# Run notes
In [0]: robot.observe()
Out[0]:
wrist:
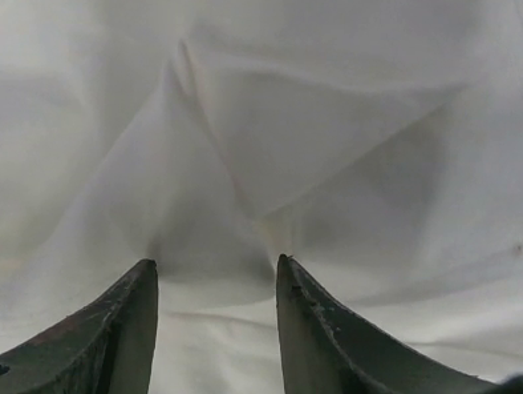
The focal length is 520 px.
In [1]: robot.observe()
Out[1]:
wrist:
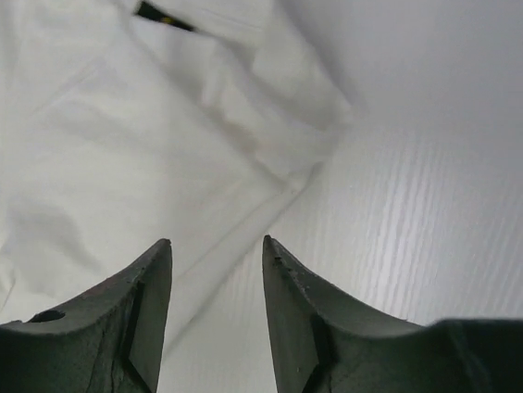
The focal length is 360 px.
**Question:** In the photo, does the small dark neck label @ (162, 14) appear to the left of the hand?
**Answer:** Yes

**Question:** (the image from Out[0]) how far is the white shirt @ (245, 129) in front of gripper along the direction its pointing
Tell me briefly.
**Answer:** About 0.027 m along the axis.

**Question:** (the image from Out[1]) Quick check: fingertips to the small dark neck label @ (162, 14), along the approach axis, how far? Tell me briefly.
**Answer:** About 0.154 m, forward only.

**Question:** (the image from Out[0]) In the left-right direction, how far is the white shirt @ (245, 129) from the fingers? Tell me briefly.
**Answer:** Just about 0.008 m right.

